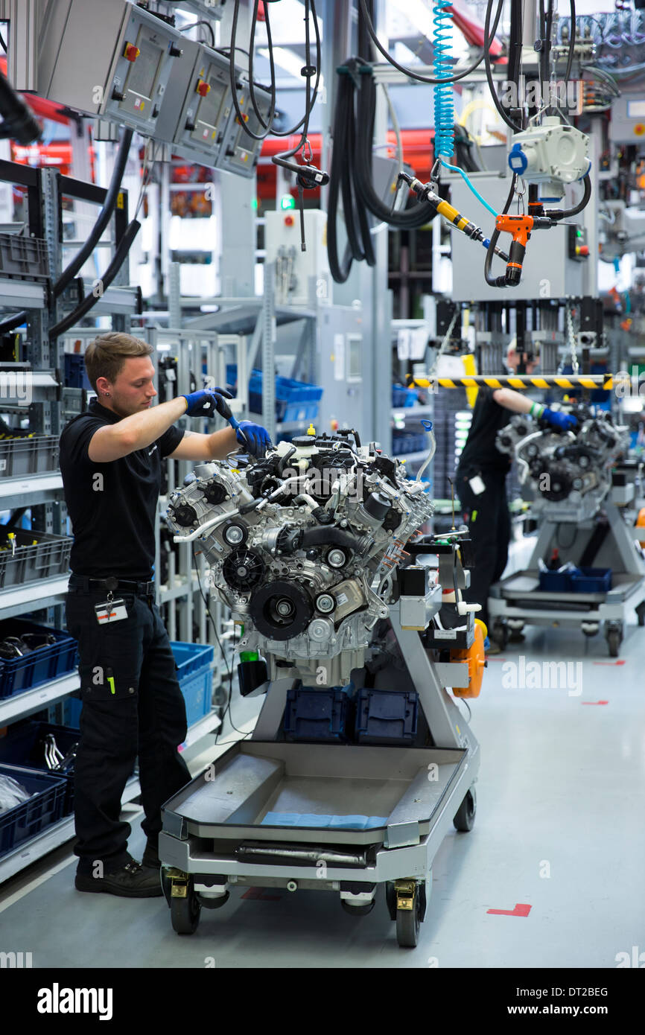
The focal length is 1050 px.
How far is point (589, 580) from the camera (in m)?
6.46
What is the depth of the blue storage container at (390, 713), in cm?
360.9
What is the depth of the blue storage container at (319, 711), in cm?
366.2
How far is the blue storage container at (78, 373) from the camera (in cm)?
416.4
